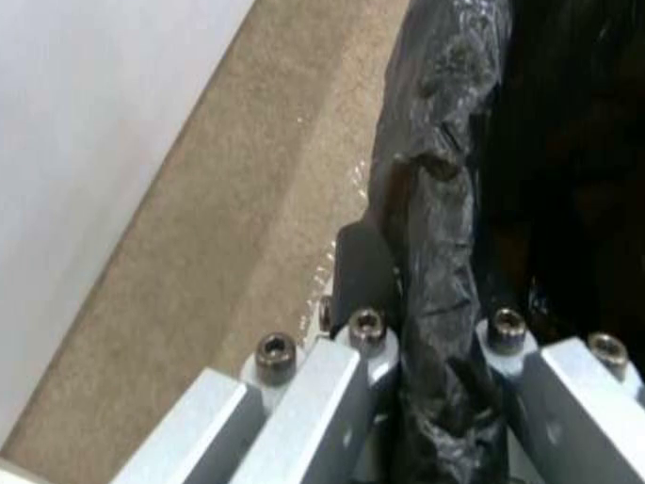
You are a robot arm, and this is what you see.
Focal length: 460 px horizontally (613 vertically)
For the log: distance between the surface at column 62, row 356 and the surface at column 157, row 212?
(a) 71 millimeters (b) 146 millimeters
b
the depth at the surface at column 62, row 356?
(a) 212 millimeters (b) 493 millimeters (c) 323 millimeters
b
What distance is there between the surface at column 161, row 335 and the surface at column 50, row 394?
(a) 54 millimeters (b) 108 millimeters (c) 218 millimeters (d) 27 millimeters
b
Work out how far the surface at column 157, row 212 is from the camera's viewpoint.
(a) 551 millimeters (b) 310 millimeters (c) 175 millimeters
a
Tell me if the surface at column 209, row 87 is nearer to the camera than 300 millimeters.
(a) No (b) Yes
a
